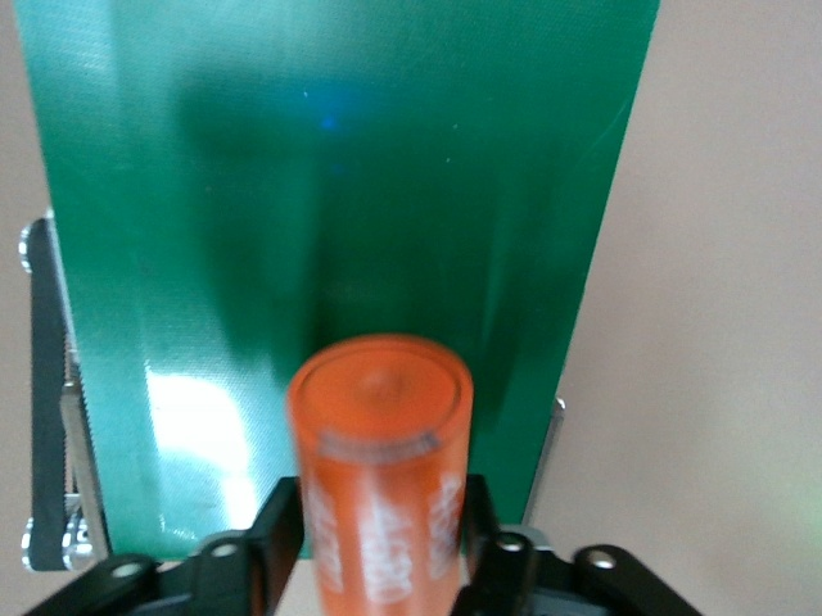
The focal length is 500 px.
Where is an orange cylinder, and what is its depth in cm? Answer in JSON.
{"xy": [378, 403], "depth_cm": 12.6}
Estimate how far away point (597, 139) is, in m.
0.134
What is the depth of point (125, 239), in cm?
13.3
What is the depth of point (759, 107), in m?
0.209
